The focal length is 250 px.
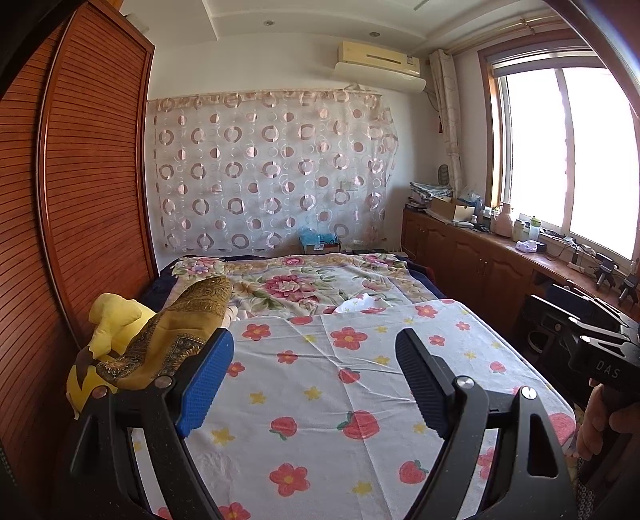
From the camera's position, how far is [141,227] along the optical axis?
39.89 inches

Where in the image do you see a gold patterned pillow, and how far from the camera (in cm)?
(180, 340), 32.0 cm

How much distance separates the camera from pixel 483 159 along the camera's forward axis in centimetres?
149.4

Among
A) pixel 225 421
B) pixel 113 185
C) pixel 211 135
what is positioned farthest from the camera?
pixel 211 135

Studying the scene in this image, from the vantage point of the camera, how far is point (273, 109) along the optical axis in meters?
1.690

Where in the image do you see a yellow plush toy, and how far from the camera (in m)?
(112,320), 0.418 m

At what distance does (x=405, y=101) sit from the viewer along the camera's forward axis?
5.940 feet

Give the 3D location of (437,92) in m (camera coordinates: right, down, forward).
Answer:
(1.123, -1.605, 1.604)

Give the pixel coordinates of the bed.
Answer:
(360,400)

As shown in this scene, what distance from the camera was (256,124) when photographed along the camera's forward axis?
1712 millimetres

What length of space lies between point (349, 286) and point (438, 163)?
5.881ft

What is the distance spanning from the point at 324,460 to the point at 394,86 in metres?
2.460

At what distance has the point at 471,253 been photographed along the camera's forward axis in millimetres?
1386

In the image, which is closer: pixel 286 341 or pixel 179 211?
pixel 286 341

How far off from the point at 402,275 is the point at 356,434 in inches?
45.35

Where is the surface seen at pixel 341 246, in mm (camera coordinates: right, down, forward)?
(239, -200, 2149)

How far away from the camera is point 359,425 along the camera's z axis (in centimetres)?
26.2

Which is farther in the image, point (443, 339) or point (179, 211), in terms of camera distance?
point (179, 211)

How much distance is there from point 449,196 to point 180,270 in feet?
6.853

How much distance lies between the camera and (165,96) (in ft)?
4.782
